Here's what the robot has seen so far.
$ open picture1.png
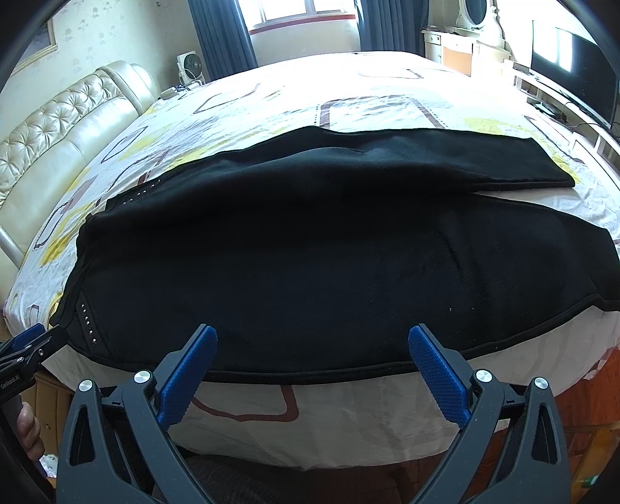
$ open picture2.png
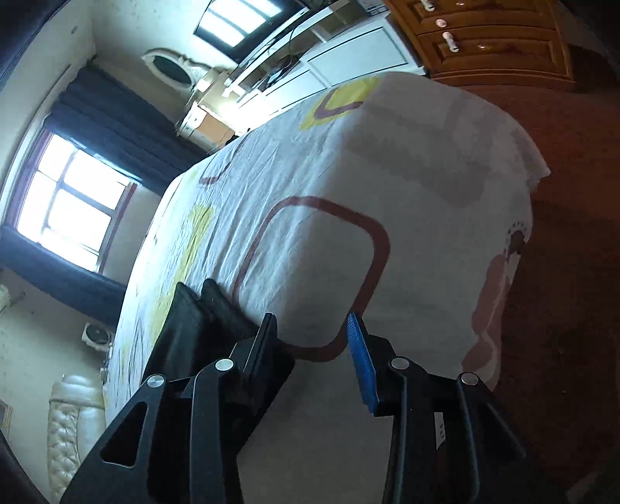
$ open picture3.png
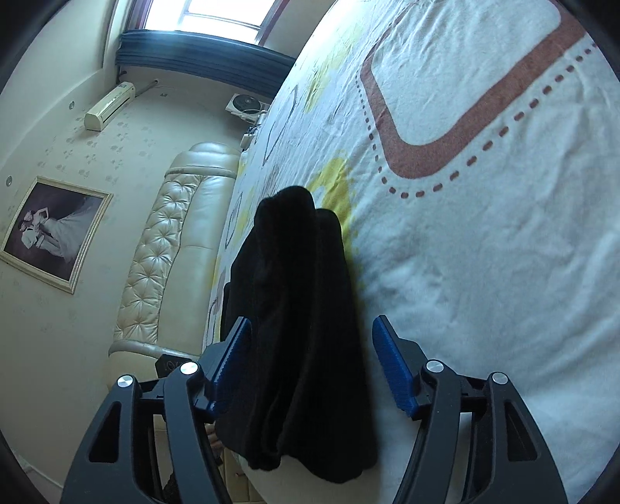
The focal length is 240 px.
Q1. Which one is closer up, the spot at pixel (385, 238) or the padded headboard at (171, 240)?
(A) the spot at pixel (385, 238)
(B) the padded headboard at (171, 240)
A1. (A) the spot at pixel (385, 238)

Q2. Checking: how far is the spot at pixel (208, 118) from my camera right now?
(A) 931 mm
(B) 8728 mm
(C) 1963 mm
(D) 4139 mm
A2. (C) 1963 mm

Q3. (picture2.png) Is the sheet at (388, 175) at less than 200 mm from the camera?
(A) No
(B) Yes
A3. (B) Yes

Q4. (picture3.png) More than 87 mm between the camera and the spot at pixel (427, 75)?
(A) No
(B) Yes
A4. (B) Yes

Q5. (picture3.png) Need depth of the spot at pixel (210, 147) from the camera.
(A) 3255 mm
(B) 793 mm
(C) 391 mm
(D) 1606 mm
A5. (D) 1606 mm

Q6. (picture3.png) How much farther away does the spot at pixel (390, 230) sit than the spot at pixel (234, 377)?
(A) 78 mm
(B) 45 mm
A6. (B) 45 mm

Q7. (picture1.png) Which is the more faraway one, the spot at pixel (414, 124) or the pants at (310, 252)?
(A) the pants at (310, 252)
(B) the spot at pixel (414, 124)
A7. (B) the spot at pixel (414, 124)

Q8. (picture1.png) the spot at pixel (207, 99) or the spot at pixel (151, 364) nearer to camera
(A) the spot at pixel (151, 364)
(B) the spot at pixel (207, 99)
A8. (A) the spot at pixel (151, 364)

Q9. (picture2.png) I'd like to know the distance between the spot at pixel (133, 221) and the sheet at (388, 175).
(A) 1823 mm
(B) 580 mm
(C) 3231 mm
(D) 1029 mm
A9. (C) 3231 mm

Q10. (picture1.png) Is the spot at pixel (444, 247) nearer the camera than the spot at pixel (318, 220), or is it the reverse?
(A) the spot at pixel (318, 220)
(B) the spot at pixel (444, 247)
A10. (B) the spot at pixel (444, 247)

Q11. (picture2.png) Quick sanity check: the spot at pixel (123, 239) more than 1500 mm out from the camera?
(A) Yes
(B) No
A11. (A) Yes

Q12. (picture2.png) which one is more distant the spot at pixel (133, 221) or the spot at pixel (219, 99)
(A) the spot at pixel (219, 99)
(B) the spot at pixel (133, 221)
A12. (B) the spot at pixel (133, 221)

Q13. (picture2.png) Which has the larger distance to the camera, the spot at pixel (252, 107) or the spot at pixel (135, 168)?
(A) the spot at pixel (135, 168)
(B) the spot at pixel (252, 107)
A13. (A) the spot at pixel (135, 168)

